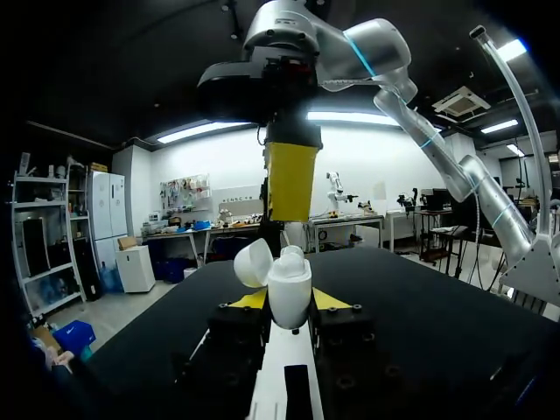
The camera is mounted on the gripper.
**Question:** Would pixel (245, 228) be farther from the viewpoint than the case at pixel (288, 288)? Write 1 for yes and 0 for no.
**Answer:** 1

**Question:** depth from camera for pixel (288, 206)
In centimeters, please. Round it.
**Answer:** 9 cm.

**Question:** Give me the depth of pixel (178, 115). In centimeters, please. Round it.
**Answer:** 250 cm.

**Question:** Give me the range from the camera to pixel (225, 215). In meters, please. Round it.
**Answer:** 2.97 m.

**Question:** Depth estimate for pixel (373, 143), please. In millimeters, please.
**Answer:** 3095 mm.

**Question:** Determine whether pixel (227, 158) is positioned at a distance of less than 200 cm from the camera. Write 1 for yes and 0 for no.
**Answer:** 0

